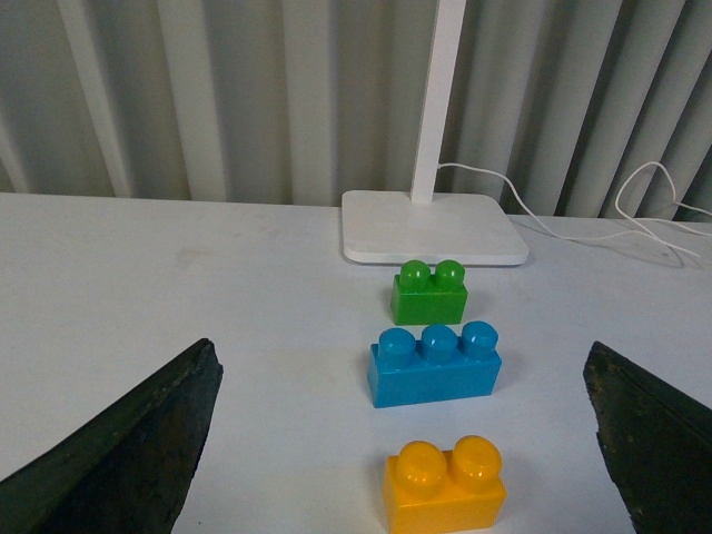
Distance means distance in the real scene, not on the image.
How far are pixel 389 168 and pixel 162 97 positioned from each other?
33.5cm

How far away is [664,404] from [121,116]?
0.69m

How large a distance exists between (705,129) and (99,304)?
0.74 metres

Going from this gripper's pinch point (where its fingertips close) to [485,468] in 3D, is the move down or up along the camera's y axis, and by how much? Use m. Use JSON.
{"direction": "down", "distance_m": 0.086}

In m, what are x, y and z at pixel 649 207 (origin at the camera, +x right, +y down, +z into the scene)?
(0.434, -0.098, 0.651)

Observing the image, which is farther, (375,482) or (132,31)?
(132,31)

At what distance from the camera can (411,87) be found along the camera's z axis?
0.60 metres

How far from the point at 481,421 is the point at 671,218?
0.52 meters

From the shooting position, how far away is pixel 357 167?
0.67m

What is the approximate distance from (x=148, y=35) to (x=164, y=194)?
0.23 meters

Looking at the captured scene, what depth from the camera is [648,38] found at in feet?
1.71

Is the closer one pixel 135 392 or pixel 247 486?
pixel 135 392

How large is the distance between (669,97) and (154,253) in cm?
65.5

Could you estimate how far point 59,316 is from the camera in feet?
1.35

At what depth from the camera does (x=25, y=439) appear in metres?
0.30

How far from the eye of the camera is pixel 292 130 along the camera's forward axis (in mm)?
619

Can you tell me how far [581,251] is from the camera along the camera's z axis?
1.840 ft

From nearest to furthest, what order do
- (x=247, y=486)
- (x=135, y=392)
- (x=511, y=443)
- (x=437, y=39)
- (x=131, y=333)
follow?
(x=135, y=392) < (x=247, y=486) < (x=511, y=443) < (x=131, y=333) < (x=437, y=39)

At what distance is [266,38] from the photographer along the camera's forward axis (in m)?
0.57

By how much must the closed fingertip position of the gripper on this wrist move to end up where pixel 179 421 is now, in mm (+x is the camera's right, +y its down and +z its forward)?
(-43, 9, -21)

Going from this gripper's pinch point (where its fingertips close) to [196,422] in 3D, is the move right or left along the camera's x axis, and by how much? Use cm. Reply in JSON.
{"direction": "left", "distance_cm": 4.2}

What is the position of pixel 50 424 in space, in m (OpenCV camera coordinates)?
(-0.218, 0.108, 0.315)

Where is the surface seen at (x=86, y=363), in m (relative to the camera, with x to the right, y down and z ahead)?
(-0.223, 0.074, 0.365)

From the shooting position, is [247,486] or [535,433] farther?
[535,433]

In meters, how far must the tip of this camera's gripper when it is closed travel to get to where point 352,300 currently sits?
0.35

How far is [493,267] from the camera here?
1.697 feet

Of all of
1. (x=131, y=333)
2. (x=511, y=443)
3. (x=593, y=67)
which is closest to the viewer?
(x=511, y=443)
